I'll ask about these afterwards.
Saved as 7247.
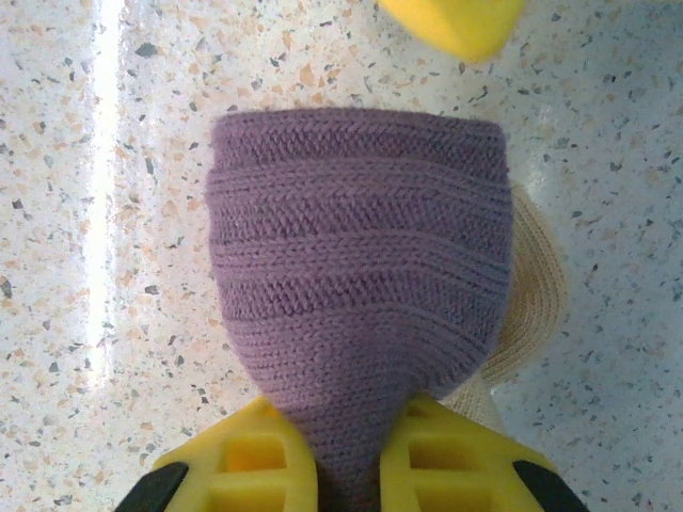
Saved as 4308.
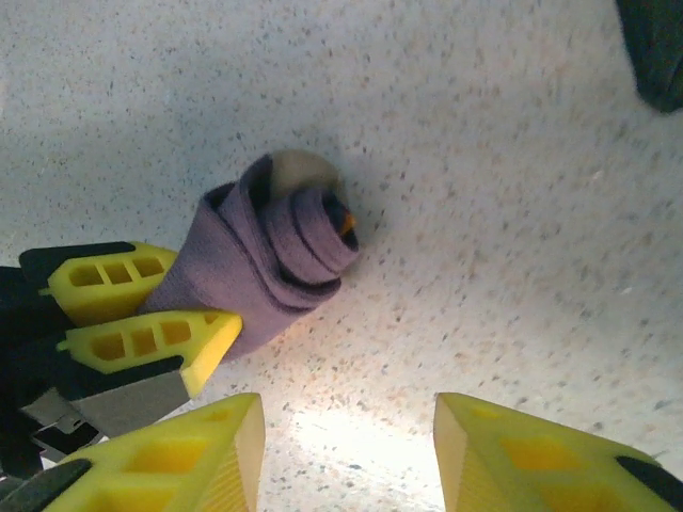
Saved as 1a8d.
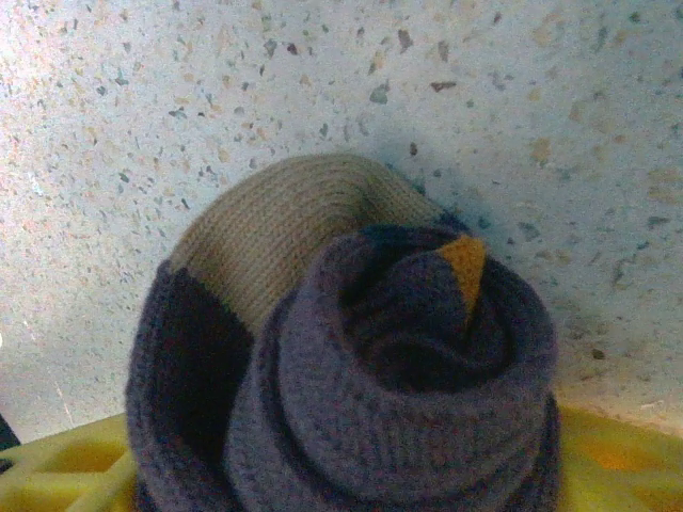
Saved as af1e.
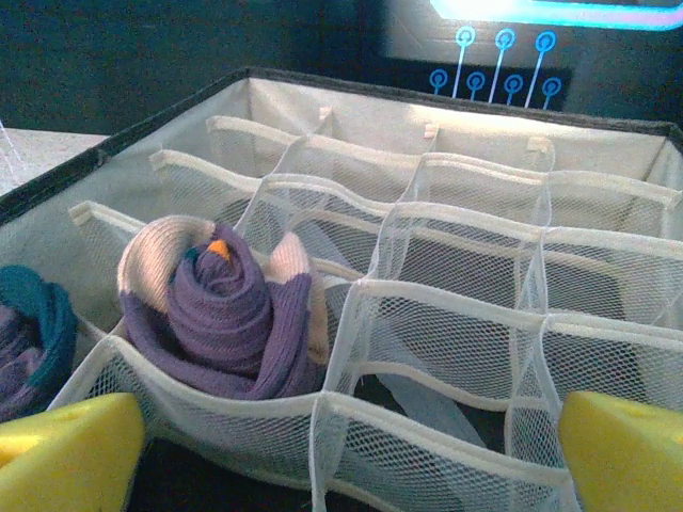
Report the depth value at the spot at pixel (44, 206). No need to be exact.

Around 181 millimetres

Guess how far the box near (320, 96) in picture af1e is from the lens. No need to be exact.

Around 310 millimetres

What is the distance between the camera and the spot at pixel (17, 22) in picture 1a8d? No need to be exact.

Around 133 millimetres

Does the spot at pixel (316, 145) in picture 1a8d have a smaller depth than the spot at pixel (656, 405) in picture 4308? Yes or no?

Yes

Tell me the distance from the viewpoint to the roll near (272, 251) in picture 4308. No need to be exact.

Around 155 millimetres

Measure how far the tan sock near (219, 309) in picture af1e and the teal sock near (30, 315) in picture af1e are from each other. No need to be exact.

Around 66 millimetres

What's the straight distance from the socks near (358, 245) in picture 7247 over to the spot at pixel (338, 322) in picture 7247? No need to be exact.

Around 13 millimetres

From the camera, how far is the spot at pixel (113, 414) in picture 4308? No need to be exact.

Around 143 millimetres

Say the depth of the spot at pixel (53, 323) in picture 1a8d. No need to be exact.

Around 240 millimetres

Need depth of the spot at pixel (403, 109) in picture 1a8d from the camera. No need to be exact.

Around 75 millimetres

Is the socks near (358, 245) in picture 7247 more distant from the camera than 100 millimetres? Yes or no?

No

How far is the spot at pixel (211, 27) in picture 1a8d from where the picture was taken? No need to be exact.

Around 92 millimetres

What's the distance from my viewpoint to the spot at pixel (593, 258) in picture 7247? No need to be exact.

Around 123 millimetres

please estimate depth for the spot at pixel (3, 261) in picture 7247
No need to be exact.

Around 110 millimetres

